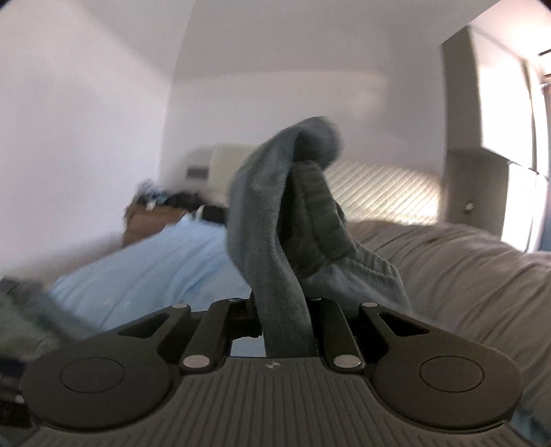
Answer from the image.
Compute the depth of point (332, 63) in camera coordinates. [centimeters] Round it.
161 centimeters.
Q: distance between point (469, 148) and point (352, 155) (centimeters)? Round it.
87 centimeters.
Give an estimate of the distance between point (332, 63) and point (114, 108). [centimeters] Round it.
151 centimeters.
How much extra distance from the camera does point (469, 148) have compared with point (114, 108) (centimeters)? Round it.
18 centimeters.
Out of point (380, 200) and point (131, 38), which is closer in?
Point (131, 38).
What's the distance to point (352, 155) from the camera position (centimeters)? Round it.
170 centimeters.
